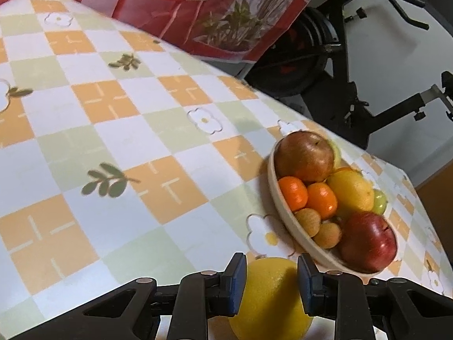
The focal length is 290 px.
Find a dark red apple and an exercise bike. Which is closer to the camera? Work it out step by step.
Dark red apple: at (366, 245), depth ≈ 28.3 cm
Exercise bike: at (292, 66), depth ≈ 131.3 cm
Comparison: 28.3 < 131.3
Answer: dark red apple
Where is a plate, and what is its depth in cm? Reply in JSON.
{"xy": [323, 258], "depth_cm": 27.0}
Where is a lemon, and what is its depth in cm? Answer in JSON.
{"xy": [271, 314], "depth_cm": 15.0}
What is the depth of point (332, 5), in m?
1.127
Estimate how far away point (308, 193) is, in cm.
30.6
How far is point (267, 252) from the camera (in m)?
0.261
